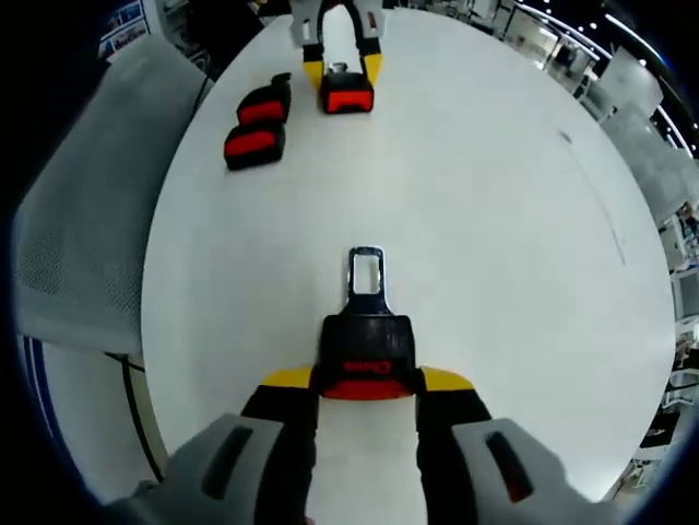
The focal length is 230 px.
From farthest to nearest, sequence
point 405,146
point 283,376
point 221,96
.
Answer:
point 221,96, point 405,146, point 283,376

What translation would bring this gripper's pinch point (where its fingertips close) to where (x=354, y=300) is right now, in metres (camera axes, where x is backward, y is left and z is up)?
(-0.011, 0.006, 0.043)

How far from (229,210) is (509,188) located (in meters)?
0.254

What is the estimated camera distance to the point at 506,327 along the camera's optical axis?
0.140 meters

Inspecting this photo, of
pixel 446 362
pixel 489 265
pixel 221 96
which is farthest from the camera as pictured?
pixel 221 96

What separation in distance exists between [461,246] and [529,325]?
0.085 m

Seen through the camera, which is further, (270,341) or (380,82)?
(380,82)

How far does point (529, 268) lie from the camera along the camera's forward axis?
0.510ft

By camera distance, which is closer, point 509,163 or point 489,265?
point 489,265

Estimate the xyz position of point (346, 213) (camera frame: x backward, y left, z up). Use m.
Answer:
(-0.163, 0.008, 0.039)

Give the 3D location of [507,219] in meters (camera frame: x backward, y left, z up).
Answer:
(-0.169, -0.132, 0.043)

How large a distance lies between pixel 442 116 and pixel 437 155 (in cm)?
7.9

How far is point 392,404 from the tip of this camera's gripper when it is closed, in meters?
0.029

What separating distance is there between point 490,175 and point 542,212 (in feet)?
0.225

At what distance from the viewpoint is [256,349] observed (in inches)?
5.19

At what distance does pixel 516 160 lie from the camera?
0.648 feet

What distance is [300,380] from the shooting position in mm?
88

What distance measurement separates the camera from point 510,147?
20.5 cm

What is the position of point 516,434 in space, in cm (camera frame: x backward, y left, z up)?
(-4.4, -4.9, -5.1)

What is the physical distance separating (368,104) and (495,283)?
0.665 ft

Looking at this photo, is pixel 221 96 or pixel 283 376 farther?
pixel 221 96

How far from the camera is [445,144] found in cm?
19.4

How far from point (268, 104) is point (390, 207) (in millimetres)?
152

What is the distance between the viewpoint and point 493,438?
0.047 metres

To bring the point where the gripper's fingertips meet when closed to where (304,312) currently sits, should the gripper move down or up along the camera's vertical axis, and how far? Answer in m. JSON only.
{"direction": "up", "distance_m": 0.034}

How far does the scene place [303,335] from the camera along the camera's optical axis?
136 mm

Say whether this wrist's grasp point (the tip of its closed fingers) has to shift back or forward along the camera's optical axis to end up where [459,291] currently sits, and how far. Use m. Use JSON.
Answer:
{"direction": "forward", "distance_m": 0.022}
